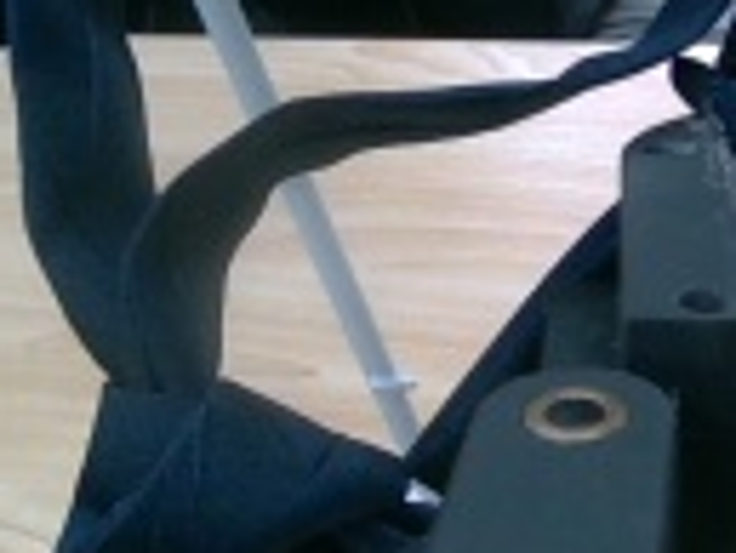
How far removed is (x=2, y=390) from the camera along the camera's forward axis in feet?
1.424

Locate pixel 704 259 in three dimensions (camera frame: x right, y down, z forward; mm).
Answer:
(23, -1, 82)

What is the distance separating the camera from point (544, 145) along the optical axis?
0.438 m

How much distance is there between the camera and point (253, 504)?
10.6cm

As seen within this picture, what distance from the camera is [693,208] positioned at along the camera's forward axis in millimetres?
89

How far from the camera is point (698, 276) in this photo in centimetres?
8.0

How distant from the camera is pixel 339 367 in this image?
385 mm

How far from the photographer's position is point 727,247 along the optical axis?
0.273ft

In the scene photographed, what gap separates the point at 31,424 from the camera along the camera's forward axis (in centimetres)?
41.5

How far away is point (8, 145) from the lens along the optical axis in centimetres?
57.2
